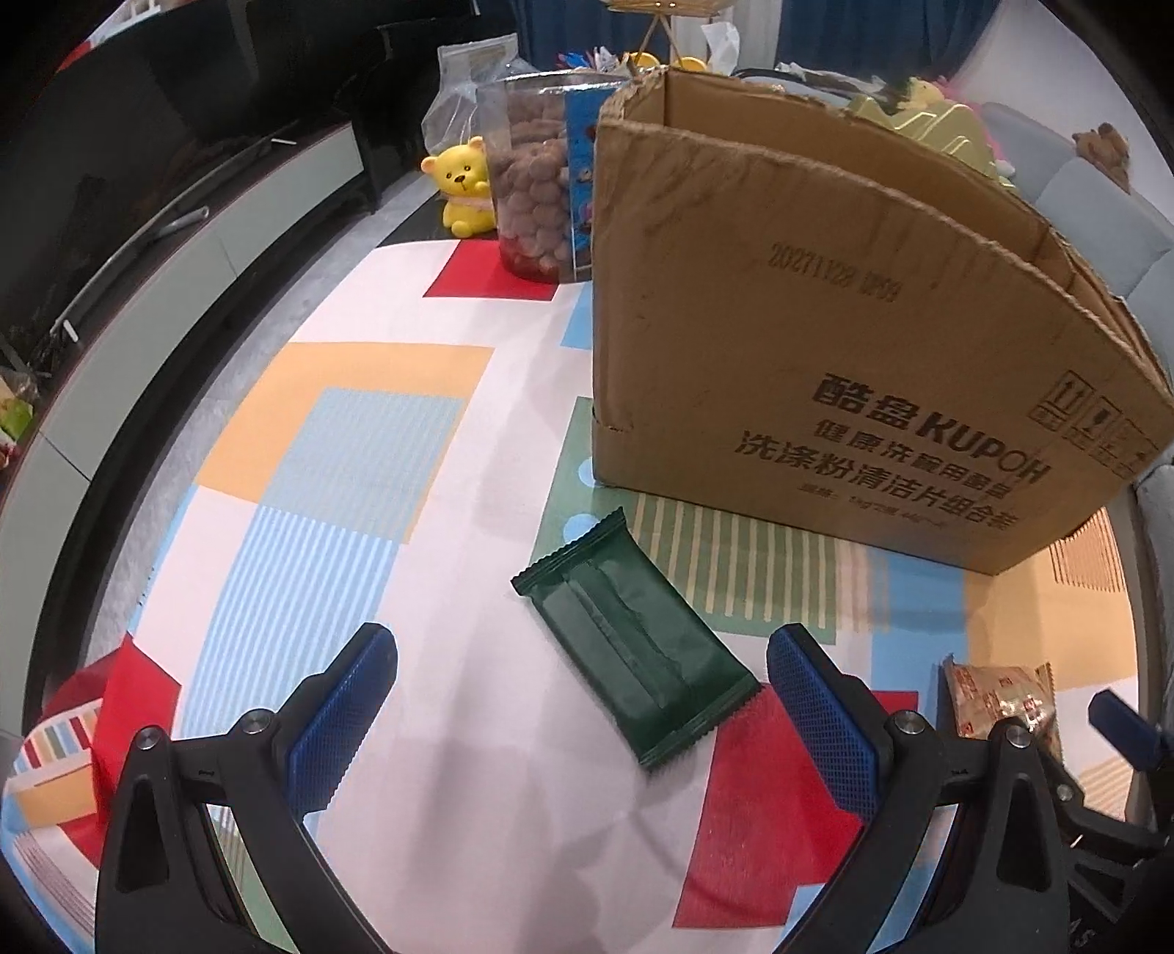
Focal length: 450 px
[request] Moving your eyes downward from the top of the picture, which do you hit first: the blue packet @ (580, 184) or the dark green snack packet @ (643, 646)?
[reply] the blue packet
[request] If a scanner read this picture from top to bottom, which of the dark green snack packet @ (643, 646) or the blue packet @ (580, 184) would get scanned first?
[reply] the blue packet
